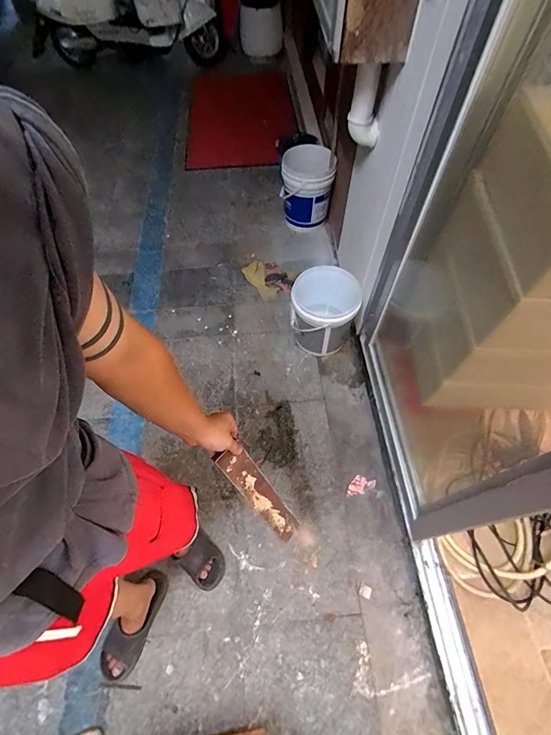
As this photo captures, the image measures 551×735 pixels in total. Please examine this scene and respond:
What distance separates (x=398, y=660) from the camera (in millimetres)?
1107

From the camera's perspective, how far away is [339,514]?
52.51 inches

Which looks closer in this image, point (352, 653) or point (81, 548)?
point (81, 548)

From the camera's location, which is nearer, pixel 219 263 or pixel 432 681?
pixel 432 681

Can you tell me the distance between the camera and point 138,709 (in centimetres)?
106.4

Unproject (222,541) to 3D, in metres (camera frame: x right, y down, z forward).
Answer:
(-0.195, 0.646, 1.296)

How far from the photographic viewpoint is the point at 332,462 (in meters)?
1.454

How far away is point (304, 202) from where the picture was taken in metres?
2.042

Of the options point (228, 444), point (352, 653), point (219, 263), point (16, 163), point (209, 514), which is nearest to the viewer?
point (16, 163)

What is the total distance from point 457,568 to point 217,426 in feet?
3.405

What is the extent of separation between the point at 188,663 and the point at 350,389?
1165 millimetres

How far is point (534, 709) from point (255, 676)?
0.778m

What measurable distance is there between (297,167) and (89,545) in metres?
2.019

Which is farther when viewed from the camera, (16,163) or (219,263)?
(219,263)

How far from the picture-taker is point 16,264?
21.9cm

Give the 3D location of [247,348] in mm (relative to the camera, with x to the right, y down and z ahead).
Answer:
(-141, -95, 1760)

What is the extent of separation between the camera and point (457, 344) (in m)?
1.183

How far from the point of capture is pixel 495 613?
1095 millimetres

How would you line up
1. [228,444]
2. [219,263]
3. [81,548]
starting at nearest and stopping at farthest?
[81,548] < [228,444] < [219,263]

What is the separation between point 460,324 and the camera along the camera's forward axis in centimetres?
117.5

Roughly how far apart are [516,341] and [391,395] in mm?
731

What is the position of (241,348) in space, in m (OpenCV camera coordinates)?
(-0.171, -0.096, 1.750)

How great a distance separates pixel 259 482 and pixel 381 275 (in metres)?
1.221
